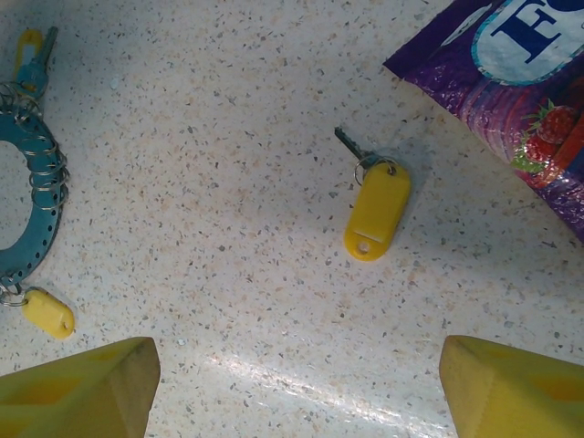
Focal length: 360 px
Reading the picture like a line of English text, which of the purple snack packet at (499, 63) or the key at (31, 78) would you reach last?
The purple snack packet.

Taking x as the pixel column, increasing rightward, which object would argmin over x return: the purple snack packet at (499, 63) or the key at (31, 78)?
The key.

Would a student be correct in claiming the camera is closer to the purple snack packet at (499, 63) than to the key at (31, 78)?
Yes.

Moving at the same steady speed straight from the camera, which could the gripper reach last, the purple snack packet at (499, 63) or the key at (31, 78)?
The key.

